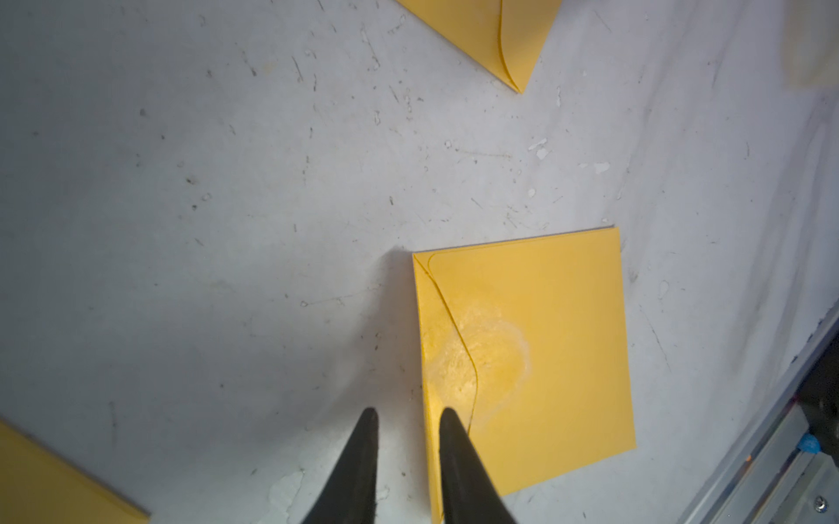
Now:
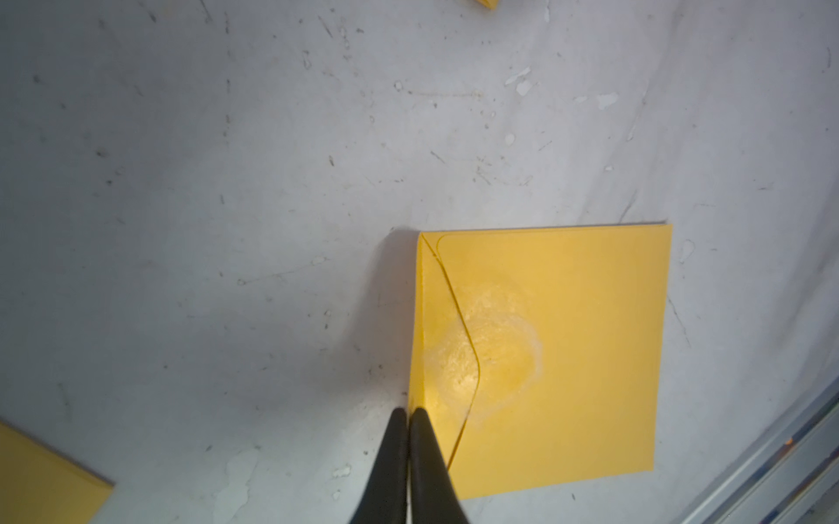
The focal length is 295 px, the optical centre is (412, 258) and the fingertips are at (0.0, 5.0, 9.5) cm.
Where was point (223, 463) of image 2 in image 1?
[266, 489]
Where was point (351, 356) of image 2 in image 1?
[397, 376]
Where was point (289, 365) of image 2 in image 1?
[339, 384]
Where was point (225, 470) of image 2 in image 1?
[267, 497]
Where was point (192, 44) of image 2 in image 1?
[284, 97]
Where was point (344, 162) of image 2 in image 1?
[402, 202]
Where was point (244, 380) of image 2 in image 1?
[296, 399]
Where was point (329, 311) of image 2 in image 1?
[380, 333]
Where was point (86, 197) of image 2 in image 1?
[170, 219]
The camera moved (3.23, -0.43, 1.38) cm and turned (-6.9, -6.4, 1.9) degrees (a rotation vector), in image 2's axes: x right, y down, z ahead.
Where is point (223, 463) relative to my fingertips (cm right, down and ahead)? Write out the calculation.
Match in image 1: (266, 489)
Lens distortion: small
Without the rotation = (266, 489) rotated by (6.9, 6.4, -1.9) degrees = (321, 432)
Disparity in x = 321 - 223 = 98 px
Pixels from centre = 321 - 412 = -91 px
Depth = (focal length · move right - pixels from centre · move ahead) / disparity = (295 · 3.23 - (-91) · 1.38) / 98 = (952.85 - (-125.58)) / 98 = 1078.43 / 98 = 11.0 cm
Right of the camera ≈ -7.1 cm
Down from the camera ≈ 7.2 cm
From the fingertips = (right, down, depth) - fingertips = (-7.1, 7.2, 11.0) - (0.0, 5.0, 9.5) = (-7.1, 2.2, 1.5) cm
Is that point where the fingertips would close? no
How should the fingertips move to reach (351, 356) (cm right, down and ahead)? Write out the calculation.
Match in image 1: (397, 376)
Lens distortion: small
Without the rotation = (397, 376) rotated by (6.9, 6.4, -1.9) degrees = (433, 336)
Disparity in x = 433 - 351 = 82 px
Pixels from centre = 433 - 412 = 21 px
Depth = (focal length · move right - pixels from centre · move ahead) / disparity = (295 · 3.23 - 21 · 1.38) / 82 = (952.85 - 28.98) / 82 = 923.87 / 82 = 11.3 cm
Right of the camera ≈ -2.3 cm
Down from the camera ≈ 3.5 cm
From the fingertips = (right, down, depth) - fingertips = (-2.3, 3.5, 11.3) - (0.0, 5.0, 9.5) = (-2.3, -1.5, 1.8) cm
Is that point where the fingertips would close? no
